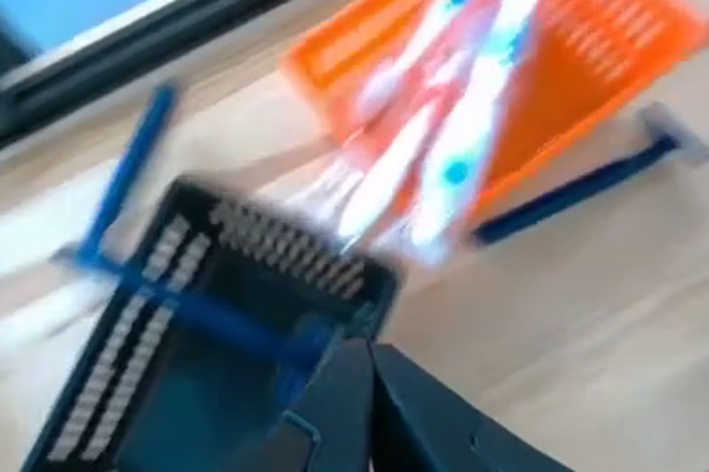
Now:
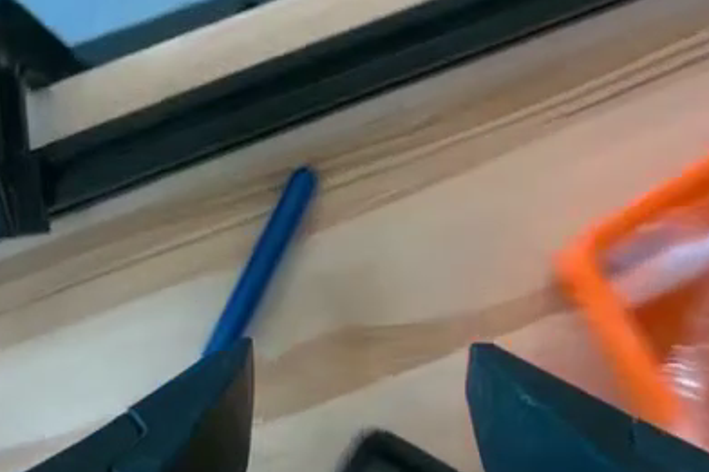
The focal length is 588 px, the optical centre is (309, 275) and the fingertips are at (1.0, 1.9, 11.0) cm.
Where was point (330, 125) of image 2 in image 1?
[190, 58]
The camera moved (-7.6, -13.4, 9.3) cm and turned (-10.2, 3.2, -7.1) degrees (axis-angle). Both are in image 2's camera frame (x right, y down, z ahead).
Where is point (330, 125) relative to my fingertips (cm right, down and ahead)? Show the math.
Same point in image 1: (190, 58)
Lens distortion: small
With the camera's turn undone = (190, 58) rotated by (10.2, -3.2, 7.1) degrees = (181, -91)
Disparity in y = -91 - 125 = -216 px
Pixels from centre = -91 - 275 = -366 px
Depth = (focal length * move down - pixels from centre * move ahead) / disparity = (588 * (-13.4) - (-366) * 9.3) / (-216) = (-7879.2 - (-3403.8)) / (-216) = -4475.4 / (-216) = 20.7 cm
Right of the camera = (x - centre x) * depth / focal length = (330 - 309) * 20.7 / 588 = 0.7 cm
Down from the camera = (y - centre y) * depth / focal length = (125 - 275) * 20.7 / 588 = -5.3 cm
Offset = (right, down, depth) - fingertips = (0.7, -5.3, 20.7) - (1.0, 1.9, 11.0) = (-0.3, -7.2, 9.7) cm
Between the fingers? no
